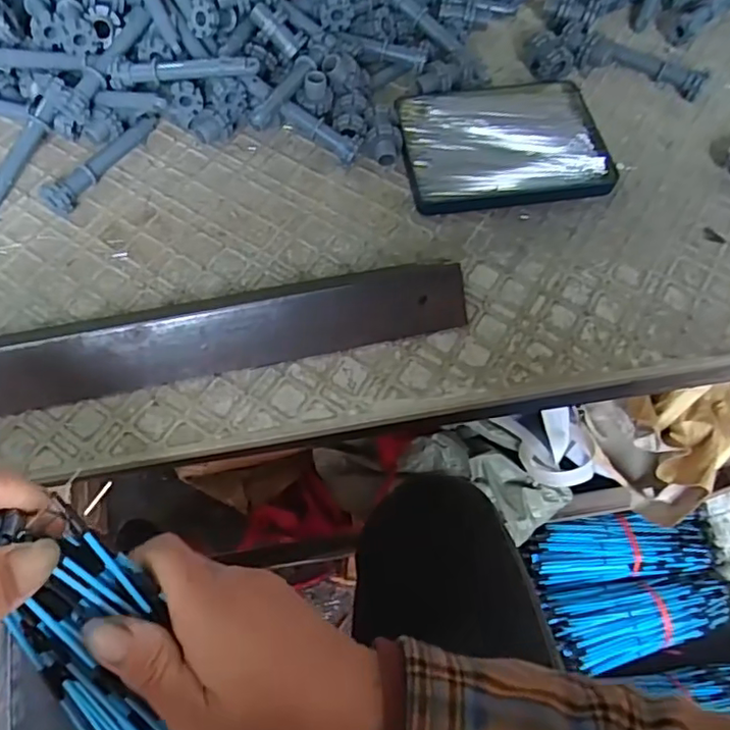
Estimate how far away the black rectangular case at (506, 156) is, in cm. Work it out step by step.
Endpoints: (403, 161), (603, 139)
Actual size: about 13.3 cm
Size in pixels = sqrt((603 - 403)^2 + (161 - 139)^2) = 201 px
Focal length: about 590 px
Distance from the camera = focal length * actual size / size in pixels = 590 * 13.3 / 201 = 39.0 cm
